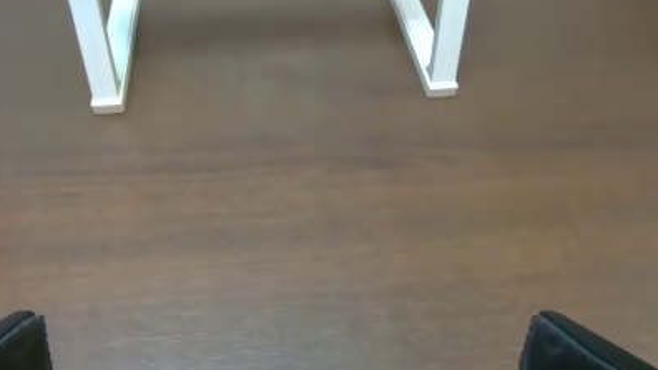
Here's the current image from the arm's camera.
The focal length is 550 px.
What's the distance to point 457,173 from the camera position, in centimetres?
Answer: 42.8cm
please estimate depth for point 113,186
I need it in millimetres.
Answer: 398mm
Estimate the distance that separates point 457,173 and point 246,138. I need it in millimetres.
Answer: 168mm
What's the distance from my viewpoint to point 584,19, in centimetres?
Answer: 56.3cm
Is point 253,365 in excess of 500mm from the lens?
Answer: nope
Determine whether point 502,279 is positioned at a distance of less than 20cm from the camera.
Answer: nope
